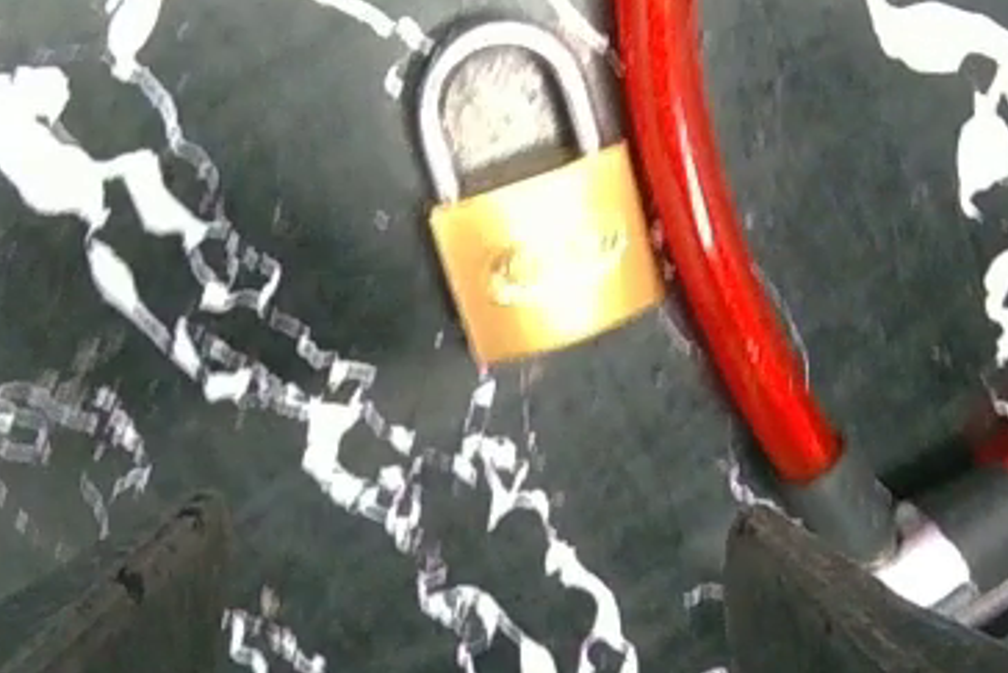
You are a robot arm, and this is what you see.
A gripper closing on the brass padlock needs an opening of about 0.036 m.
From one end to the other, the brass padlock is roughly 0.058 m.
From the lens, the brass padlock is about 0.214 m away.
